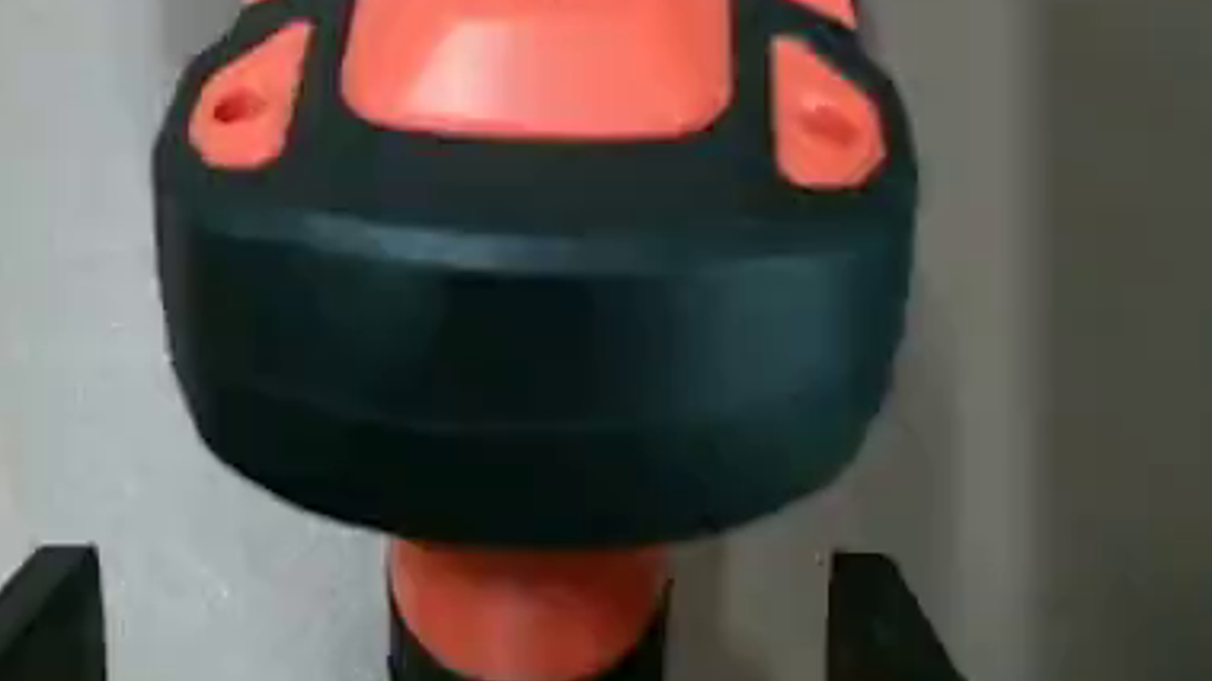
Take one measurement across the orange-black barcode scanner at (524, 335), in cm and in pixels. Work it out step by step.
True size ≈ 6.1 cm
Edges: (171, 335), (897, 335)
Size in the image = 897 - 171 = 726 px
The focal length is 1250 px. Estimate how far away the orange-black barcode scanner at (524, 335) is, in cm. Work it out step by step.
Depth = focal length * true size / size in the image = 1250 * 6.1 / 726 = 10.5 cm
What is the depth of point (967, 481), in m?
0.195
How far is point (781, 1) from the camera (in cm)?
12.3
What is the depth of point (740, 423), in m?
0.097
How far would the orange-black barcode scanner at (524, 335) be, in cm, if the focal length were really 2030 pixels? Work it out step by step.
Depth = focal length * true size / size in the image = 2030 * 6.1 / 726 = 17.1 cm
